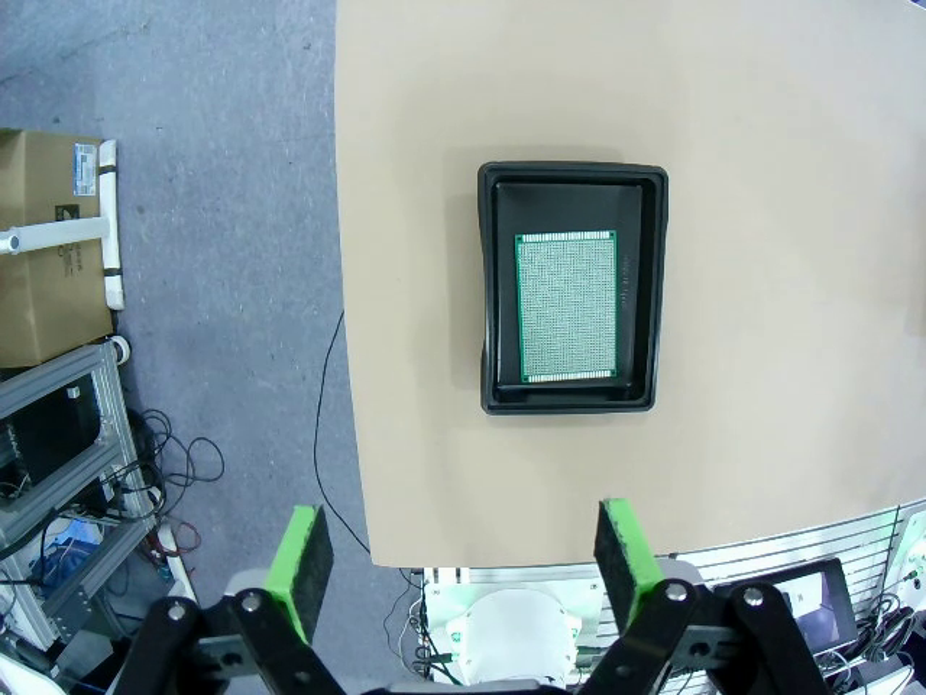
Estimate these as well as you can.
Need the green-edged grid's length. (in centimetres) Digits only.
12.0
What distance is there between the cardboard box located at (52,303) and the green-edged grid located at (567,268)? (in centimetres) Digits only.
129.8
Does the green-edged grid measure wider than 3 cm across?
yes
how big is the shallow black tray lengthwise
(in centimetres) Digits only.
18.8
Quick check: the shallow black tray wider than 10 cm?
yes
